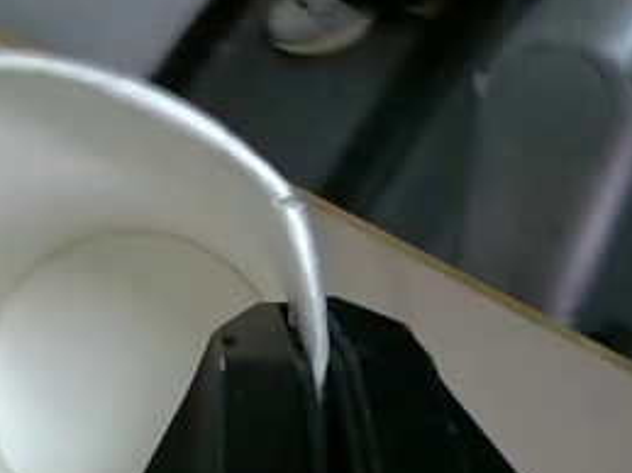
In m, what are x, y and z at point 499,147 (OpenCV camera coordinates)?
(0.093, -0.046, 0.516)

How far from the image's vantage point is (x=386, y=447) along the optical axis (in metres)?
0.069

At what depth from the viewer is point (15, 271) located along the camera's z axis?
0.138 metres

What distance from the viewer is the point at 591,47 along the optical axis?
45.7cm

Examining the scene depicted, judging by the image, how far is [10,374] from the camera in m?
0.146

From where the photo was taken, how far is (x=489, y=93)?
1.694 ft

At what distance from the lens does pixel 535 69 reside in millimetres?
485

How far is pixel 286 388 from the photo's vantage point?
0.076 meters

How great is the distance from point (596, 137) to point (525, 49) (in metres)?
0.060

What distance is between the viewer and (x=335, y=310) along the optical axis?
0.085 meters

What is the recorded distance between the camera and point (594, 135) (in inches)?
18.16

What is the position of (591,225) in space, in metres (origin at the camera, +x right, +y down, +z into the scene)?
(0.131, -0.005, 0.482)

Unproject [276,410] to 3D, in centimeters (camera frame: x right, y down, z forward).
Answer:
(-0.3, 1.3, 7.3)
